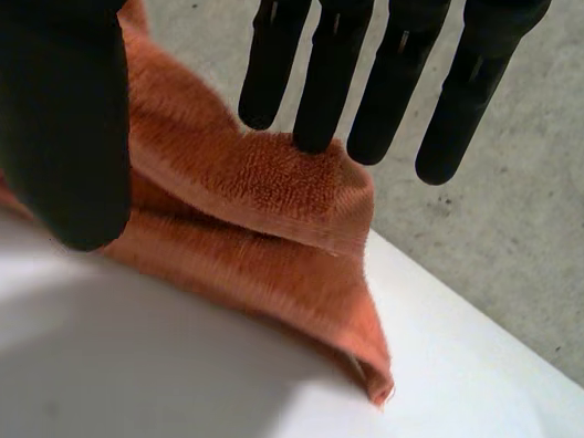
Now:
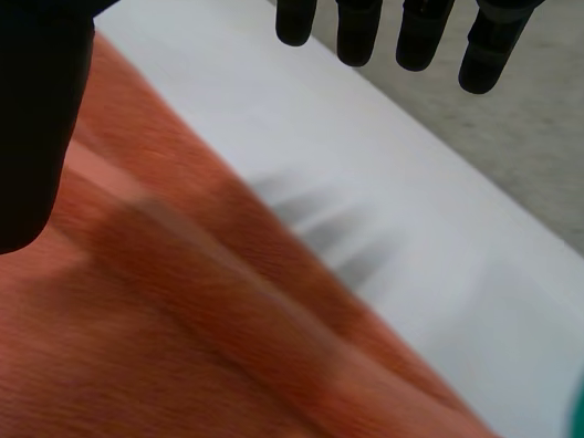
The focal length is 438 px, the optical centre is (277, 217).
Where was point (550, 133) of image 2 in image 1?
[519, 252]
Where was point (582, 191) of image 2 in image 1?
[555, 309]
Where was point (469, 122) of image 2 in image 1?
[438, 240]
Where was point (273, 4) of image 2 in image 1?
hidden
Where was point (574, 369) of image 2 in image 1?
out of view
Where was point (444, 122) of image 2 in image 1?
[412, 240]
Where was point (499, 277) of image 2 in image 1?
[548, 433]
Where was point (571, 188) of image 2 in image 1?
[544, 306]
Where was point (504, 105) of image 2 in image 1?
[472, 224]
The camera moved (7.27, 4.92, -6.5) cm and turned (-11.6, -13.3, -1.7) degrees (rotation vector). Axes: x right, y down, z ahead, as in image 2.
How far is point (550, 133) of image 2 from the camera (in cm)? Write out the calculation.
In image 1: (519, 252)
Lens distortion: small
Without the rotation = (519, 252) rotated by (11.6, 13.3, 1.7) degrees = (676, 171)
Disparity in x = 676 - 550 = 126 px
Pixels from centre = 676 - 277 = 399 px
Depth = (focal length * move right - pixels from centre * move ahead) / disparity = (438 * 7.27 - 399 * (-6.5)) / 126 = (3184.26 - (-2593.5)) / 126 = 5777.76 / 126 = 45.9 cm
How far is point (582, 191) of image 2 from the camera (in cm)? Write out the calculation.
In image 1: (555, 309)
Lens distortion: small
Without the rotation = (555, 309) rotated by (11.6, 13.3, 1.7) degrees = (713, 239)
Disparity in x = 713 - 582 = 131 px
Pixels from centre = 713 - 277 = 436 px
Depth = (focal length * move right - pixels from centre * move ahead) / disparity = (438 * 7.27 - 436 * (-6.5)) / 131 = (3184.26 - (-2834)) / 131 = 6018.26 / 131 = 45.9 cm
